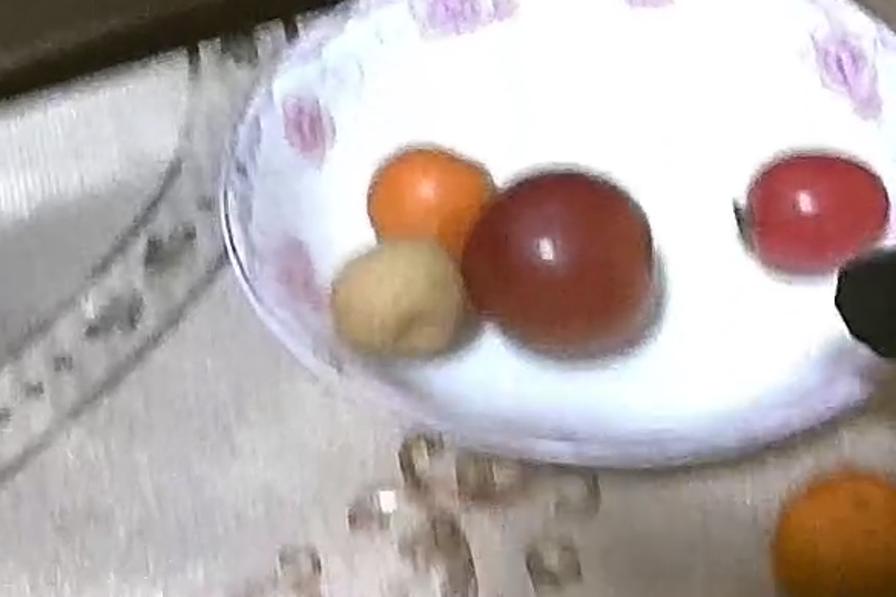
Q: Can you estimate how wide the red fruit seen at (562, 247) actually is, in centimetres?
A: roughly 4.0 cm
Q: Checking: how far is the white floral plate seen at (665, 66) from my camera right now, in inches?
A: roughly 11.7 in
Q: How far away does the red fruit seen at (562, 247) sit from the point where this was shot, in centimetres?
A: roughly 22.2 cm
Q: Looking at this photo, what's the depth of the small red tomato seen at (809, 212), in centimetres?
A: roughly 23.5 cm
